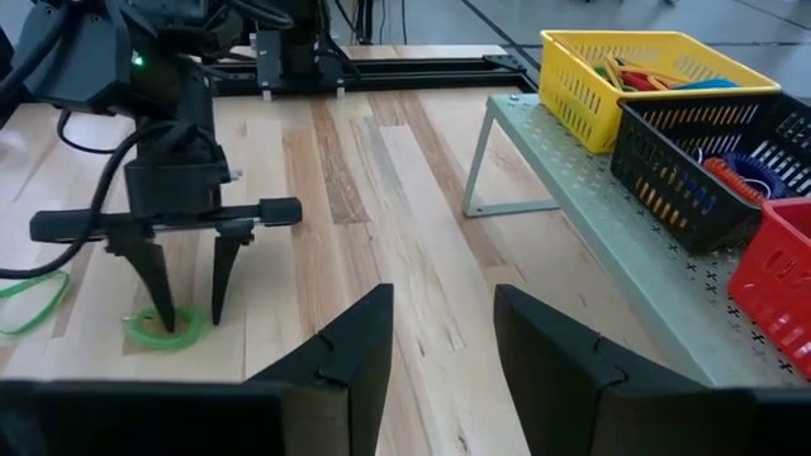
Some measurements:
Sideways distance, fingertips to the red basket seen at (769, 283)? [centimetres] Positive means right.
17.1

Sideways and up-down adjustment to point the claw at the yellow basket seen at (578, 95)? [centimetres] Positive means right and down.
12.2, -4.2

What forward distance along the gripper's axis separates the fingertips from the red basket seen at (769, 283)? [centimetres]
8.6

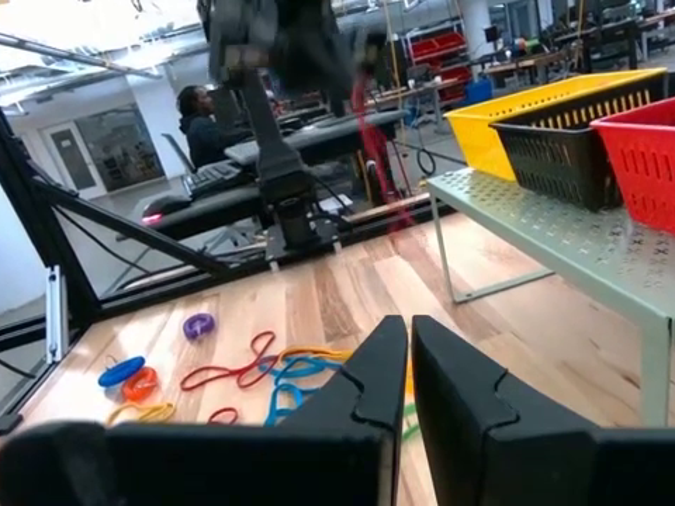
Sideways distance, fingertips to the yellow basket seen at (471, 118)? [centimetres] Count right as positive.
7.6

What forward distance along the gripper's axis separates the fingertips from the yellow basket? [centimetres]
29.8

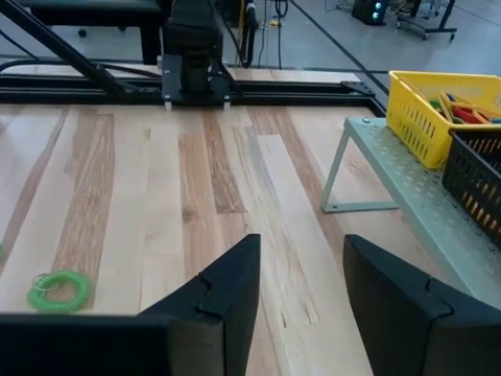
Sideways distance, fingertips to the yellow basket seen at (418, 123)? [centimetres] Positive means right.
13.2

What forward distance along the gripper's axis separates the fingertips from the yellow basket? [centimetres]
23.5

